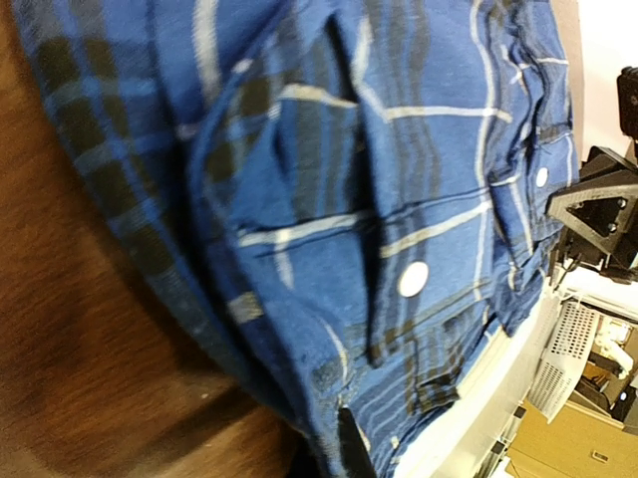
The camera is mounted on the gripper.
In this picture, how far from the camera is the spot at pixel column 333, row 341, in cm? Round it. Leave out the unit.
9
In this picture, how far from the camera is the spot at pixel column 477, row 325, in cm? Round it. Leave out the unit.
18
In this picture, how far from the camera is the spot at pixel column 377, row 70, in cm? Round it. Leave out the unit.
8
